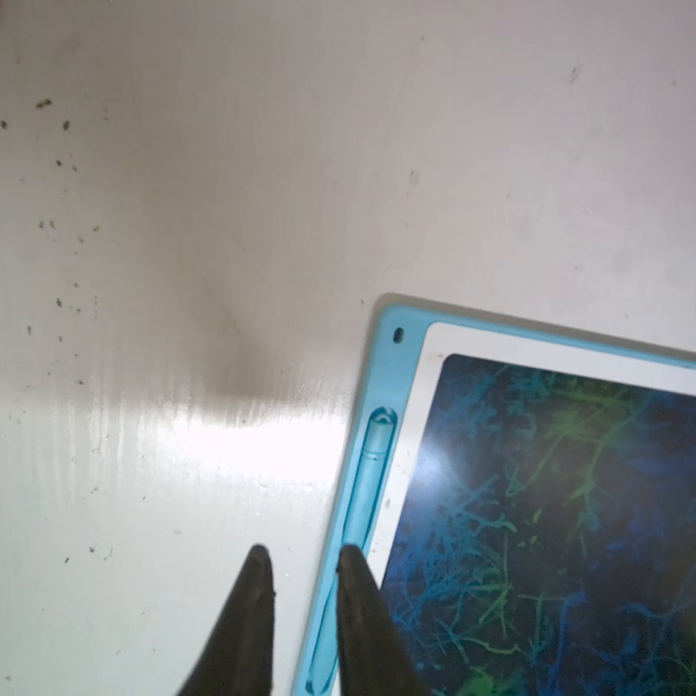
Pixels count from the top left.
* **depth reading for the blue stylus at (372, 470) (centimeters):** 13.7
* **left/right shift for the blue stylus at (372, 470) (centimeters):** right: 2.3
